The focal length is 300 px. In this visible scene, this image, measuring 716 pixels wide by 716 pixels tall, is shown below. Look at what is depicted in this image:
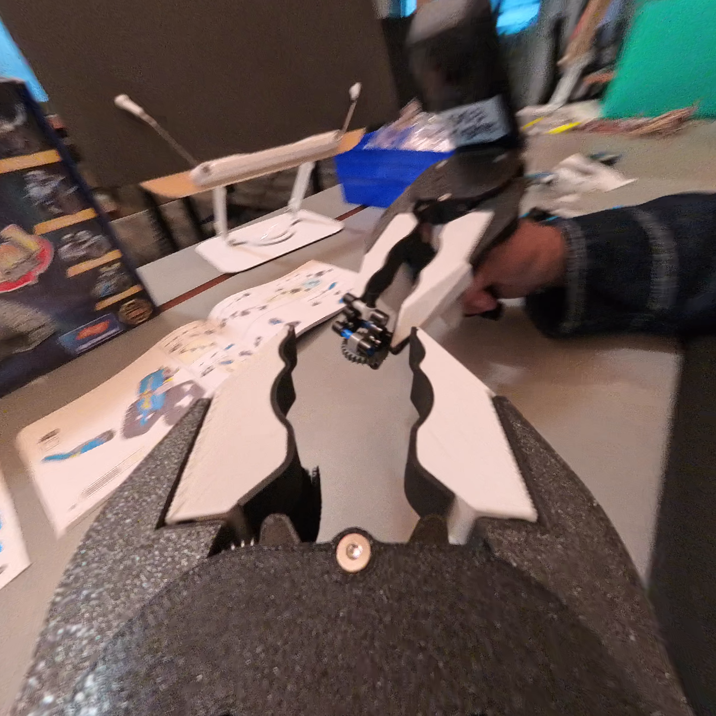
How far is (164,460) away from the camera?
2.82 inches

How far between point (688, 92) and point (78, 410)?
1.591 metres

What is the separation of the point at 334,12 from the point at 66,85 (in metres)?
0.343

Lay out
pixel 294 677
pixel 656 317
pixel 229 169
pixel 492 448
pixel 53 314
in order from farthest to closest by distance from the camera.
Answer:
pixel 229 169 > pixel 53 314 > pixel 656 317 > pixel 492 448 > pixel 294 677

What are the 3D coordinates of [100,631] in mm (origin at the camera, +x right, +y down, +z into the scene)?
(-39, 42, 46)

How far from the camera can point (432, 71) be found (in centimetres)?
16.9

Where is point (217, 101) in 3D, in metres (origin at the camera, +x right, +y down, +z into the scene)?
(-0.164, -0.301, 0.352)

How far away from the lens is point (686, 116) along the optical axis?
30.56 inches

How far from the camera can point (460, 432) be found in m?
0.080

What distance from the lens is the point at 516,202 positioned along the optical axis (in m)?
0.177

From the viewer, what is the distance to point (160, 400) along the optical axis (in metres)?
0.270

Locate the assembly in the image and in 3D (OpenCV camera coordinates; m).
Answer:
(362, 333), at (0.002, -0.014, 0.170)

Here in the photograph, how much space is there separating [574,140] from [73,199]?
114.5cm

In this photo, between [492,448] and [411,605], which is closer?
[411,605]

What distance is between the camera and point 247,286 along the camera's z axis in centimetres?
41.9

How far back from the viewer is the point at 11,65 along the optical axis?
1.265 m

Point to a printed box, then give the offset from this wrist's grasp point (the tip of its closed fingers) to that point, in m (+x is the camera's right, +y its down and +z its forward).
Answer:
(50, 271), offset (-0.292, -0.068, 0.133)

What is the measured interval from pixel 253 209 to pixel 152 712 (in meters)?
2.756

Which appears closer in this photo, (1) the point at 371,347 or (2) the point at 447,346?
(1) the point at 371,347
